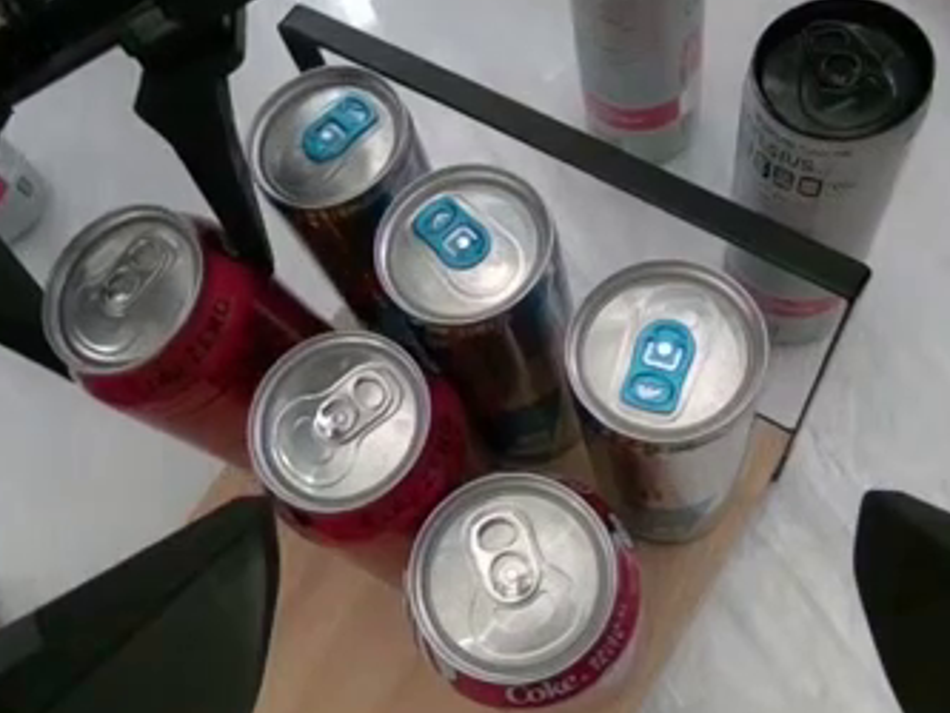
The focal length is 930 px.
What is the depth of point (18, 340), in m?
0.279
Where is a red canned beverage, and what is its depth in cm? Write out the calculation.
Location: (523, 574)
Edge pixels: (406, 591), (640, 591)
Size in pixels = 640 - 406 = 234 px
Physical size ≈ 6.1 cm
Depth = focal length × physical size / size in pixels = 930 × 6.1 / 234 = 24.2 cm
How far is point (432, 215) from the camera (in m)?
0.269
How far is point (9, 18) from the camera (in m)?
0.221
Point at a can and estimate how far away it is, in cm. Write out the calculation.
Location: (175, 323)
Edge pixels: (60, 256), (260, 372)
Size in pixels = √((260 - 60)² + (372 - 256)²) = 231 px
Physical size ≈ 6.7 cm
Depth = focal length × physical size / size in pixels = 930 × 6.7 / 231 = 27.0 cm
